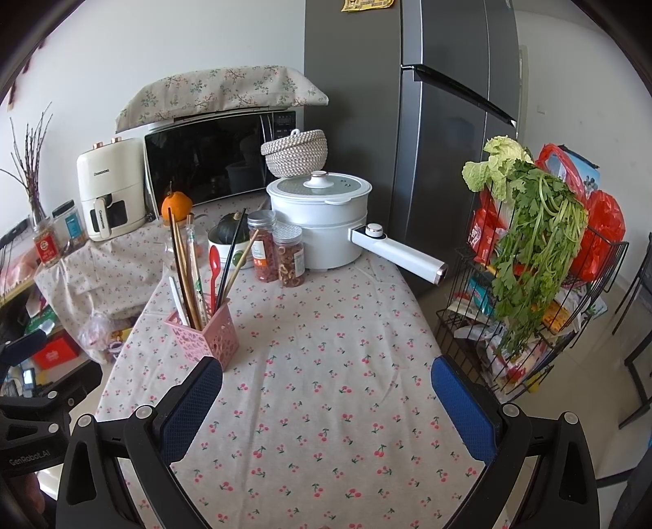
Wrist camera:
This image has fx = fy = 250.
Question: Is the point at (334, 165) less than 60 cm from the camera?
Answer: no

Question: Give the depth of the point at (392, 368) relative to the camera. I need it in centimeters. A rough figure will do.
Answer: roughly 36 cm

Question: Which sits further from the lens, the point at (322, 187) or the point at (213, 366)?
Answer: the point at (322, 187)

